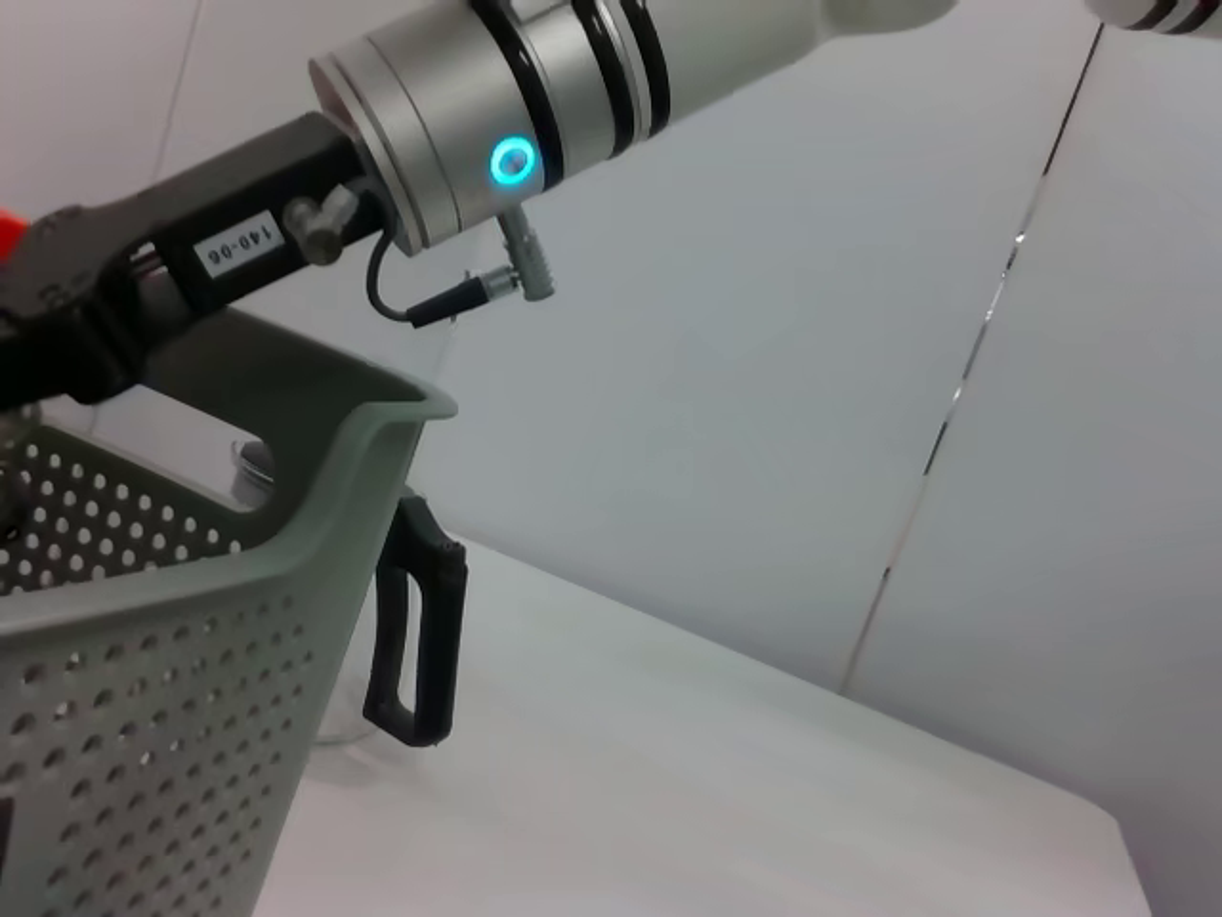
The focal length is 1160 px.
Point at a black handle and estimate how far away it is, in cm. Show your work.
Position in the image: (417, 553)
Edges: (405, 743), (428, 509)
Size in the image = √((428 - 405)² + (743 - 509)²) = 235 px
Physical size ≈ 10.4 cm
Depth = focal length · physical size / size in the image = 1160 · 10.4 / 235 = 51.3 cm
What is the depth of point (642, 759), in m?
0.633
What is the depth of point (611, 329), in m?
0.920
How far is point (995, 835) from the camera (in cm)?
69.6
